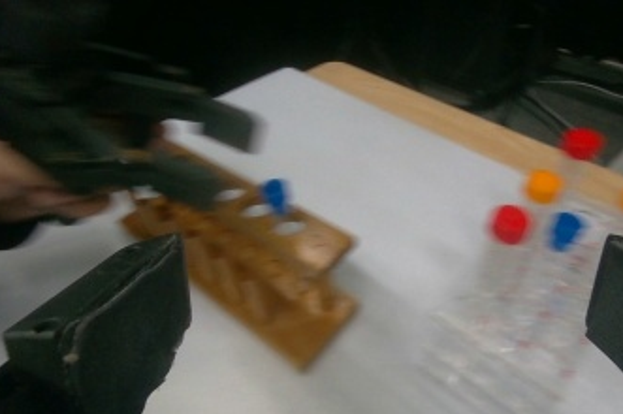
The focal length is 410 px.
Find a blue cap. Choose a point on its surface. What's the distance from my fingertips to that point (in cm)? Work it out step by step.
Where the fingertips would meet: at (377, 256), depth ≈ 11.2 cm
Blue cap: at (569, 224), depth ≈ 22.0 cm
Ahead = object depth - fingertip depth = 22.0 - 11.2 = 10.8 cm
Right of the fingertips ≈ 11.2 cm
Down from the fingertips ≈ -0.9 cm
Distance = √(ahead² + right² + down²) = √(10.8² + 11.2² + (-0.9)²) = 15.6 cm
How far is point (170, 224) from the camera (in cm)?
31.5
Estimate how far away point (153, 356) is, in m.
0.075
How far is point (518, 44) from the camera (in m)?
1.549
